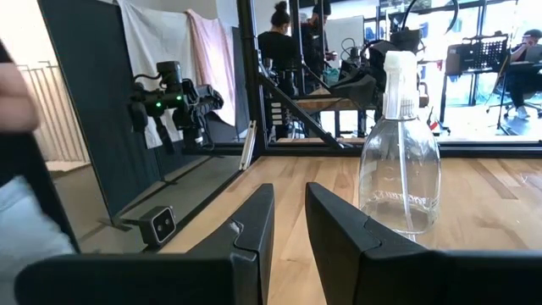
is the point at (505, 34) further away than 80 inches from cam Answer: yep
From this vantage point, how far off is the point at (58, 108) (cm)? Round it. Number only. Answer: 233
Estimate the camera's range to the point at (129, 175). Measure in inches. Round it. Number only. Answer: 97
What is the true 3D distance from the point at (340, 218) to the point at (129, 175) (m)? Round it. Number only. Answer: 2.72
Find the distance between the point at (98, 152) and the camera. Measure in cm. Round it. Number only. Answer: 217
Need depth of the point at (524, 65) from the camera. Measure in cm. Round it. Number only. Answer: 301
